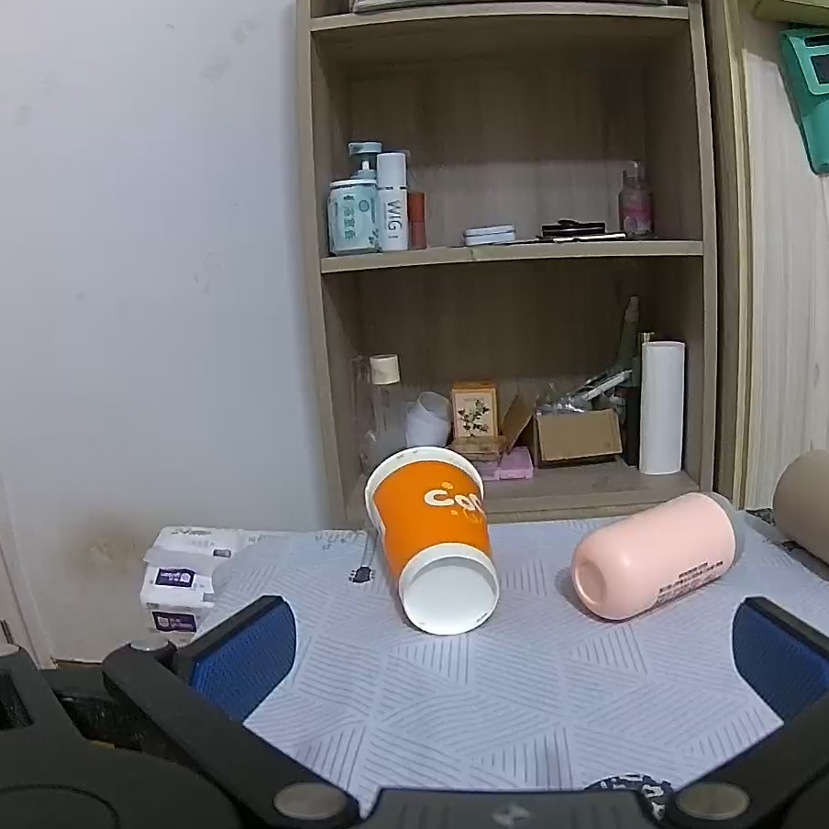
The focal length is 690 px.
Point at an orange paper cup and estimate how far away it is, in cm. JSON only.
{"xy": [439, 538], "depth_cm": 41.2}
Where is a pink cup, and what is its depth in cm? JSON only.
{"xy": [655, 557], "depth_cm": 41.3}
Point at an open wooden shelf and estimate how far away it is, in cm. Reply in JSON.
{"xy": [510, 250], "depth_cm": 78.6}
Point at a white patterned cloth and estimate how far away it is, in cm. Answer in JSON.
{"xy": [526, 703], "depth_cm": 34.5}
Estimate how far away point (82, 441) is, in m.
1.157
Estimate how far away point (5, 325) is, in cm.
107.8
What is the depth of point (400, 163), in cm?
80.0
